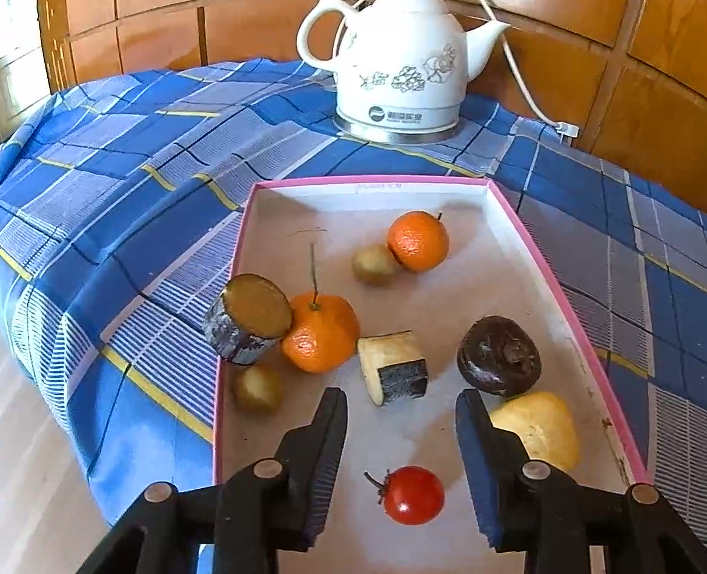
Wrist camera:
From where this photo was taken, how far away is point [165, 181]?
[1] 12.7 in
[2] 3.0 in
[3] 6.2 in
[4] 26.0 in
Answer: [1]
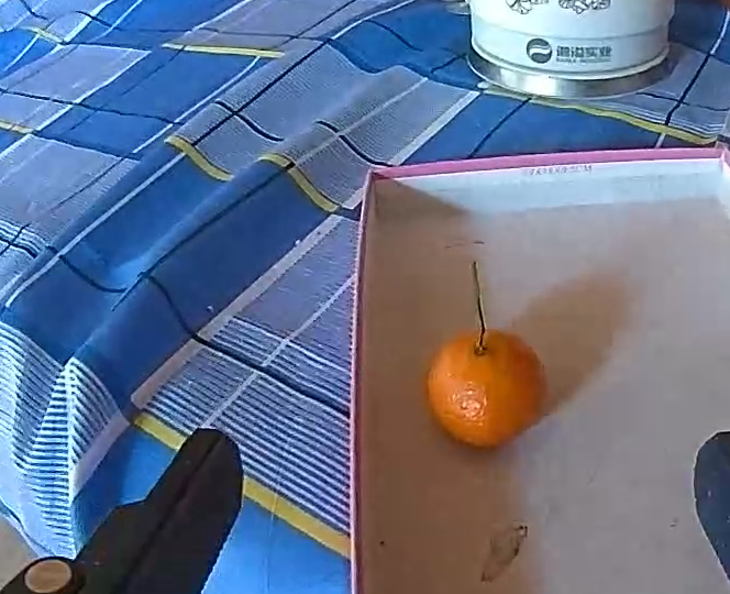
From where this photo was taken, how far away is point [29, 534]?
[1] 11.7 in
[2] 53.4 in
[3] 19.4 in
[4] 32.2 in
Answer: [1]
